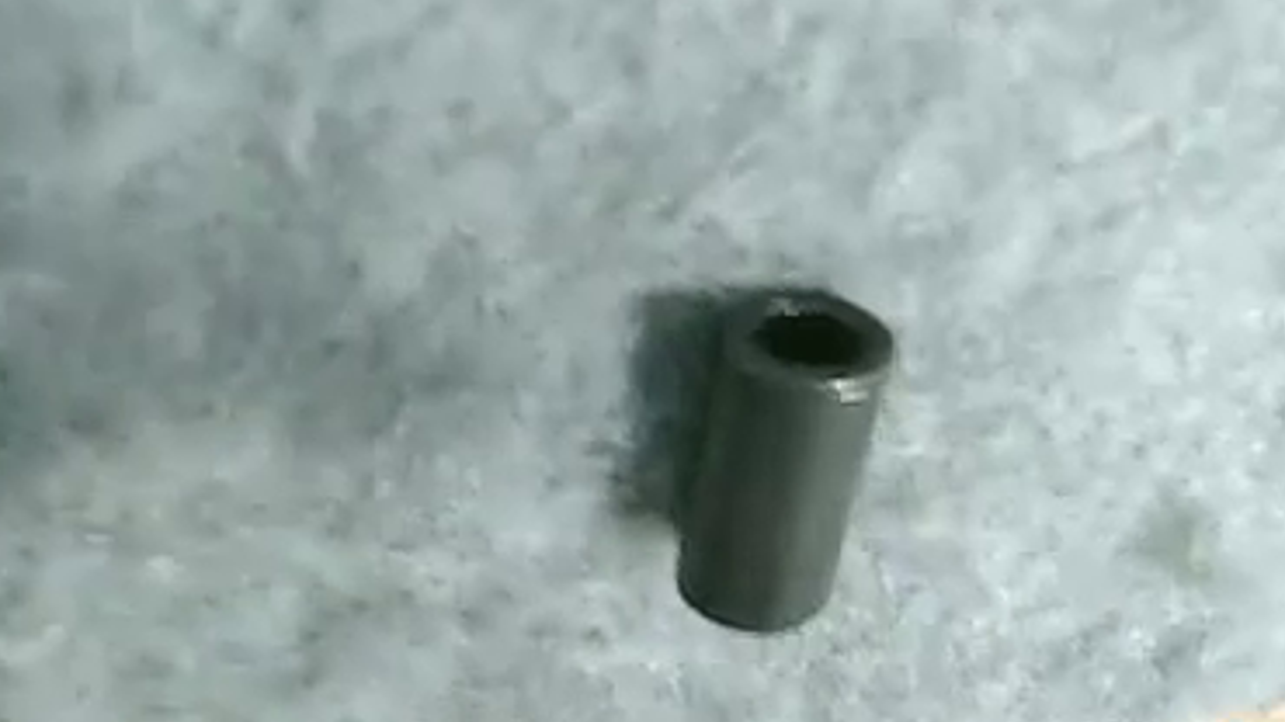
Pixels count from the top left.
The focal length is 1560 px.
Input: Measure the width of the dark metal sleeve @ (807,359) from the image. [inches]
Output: 0.6 inches.
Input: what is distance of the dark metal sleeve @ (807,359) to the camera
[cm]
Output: 15.6 centimetres.
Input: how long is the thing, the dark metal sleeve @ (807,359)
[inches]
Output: 1.5 inches.
